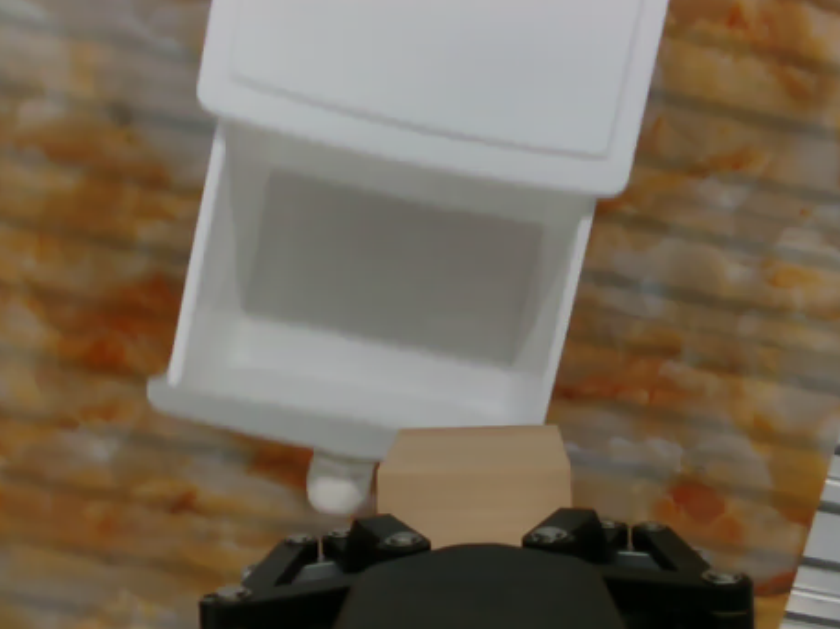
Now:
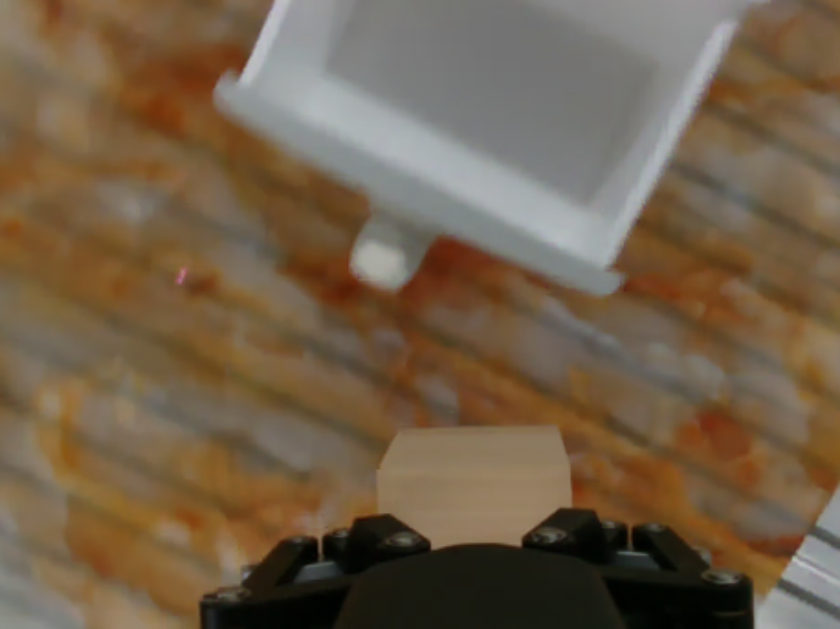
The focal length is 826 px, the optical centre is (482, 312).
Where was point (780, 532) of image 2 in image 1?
[773, 573]
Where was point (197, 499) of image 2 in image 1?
out of view
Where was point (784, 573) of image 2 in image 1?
[787, 606]
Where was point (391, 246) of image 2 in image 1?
[339, 478]
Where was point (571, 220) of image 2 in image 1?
[502, 383]
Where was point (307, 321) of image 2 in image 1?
[287, 509]
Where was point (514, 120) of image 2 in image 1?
[427, 305]
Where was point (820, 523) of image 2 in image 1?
[808, 553]
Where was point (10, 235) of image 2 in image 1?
out of view
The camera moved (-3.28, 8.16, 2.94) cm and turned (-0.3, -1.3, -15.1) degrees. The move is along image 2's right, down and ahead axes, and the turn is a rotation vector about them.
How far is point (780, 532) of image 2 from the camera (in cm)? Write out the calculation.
Match in image 1: (773, 573)
Lens distortion: small
Corrected for the turn = (773, 573) rotated by (0.3, 1.3, 15.1) degrees = (715, 640)
Shift in y = 640 - 532 = 108 px
Pixels from centre = 640 - 312 = 328 px
Depth = (focal length · move down - pixels from centre · move ahead) / shift = (826 · 8.16 - 328 · 2.94) / 108 = (6740.16 - 964.32) / 108 = 5775.84 / 108 = 53.5 cm
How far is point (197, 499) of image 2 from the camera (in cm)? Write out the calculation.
Match in image 1: out of view, so can't triangulate
Depth ≈ 51.9 cm
